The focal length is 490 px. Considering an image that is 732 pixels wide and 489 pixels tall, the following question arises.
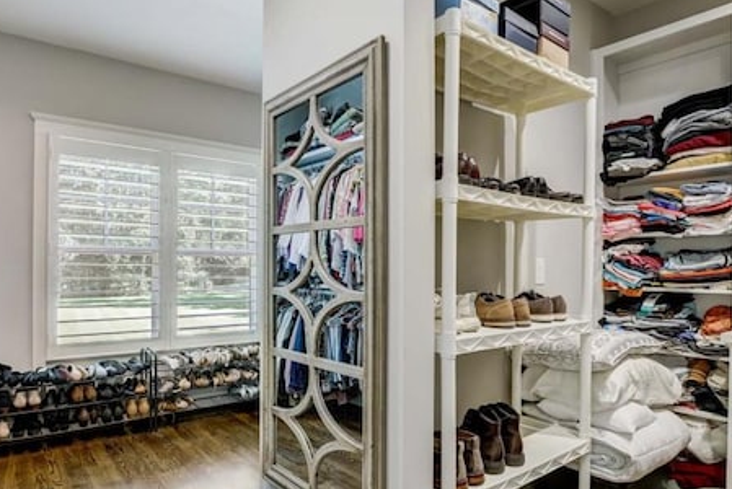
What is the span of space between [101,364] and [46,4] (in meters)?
2.38

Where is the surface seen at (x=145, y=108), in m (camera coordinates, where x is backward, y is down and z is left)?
(-3.86, -1.08, 1.76)

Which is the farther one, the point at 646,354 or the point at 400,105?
the point at 646,354

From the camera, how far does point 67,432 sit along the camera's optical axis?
10.3ft

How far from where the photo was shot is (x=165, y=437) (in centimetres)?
332

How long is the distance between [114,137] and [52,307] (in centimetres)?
133

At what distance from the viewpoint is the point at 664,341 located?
8.45 ft

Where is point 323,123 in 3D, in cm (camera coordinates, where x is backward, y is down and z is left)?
(-170, -42, 15)

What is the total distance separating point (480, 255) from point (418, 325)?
728mm

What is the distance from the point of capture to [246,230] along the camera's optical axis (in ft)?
14.3

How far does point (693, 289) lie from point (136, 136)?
3771mm

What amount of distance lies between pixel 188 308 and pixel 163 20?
2.15m

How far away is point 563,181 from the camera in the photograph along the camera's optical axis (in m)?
2.52

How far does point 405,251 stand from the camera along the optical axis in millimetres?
1407

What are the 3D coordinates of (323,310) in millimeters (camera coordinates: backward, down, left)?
(-1658, 227, 148)

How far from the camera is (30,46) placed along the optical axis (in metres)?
3.36

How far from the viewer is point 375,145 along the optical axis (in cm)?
146

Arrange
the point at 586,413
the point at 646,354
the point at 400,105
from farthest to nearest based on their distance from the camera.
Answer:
the point at 646,354 → the point at 586,413 → the point at 400,105

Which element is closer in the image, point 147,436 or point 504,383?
point 504,383

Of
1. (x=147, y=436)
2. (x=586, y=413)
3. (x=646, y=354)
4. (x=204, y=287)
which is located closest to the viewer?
(x=586, y=413)

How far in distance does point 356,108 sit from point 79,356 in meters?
3.08

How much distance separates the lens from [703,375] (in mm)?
2474

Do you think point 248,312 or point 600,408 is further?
point 248,312
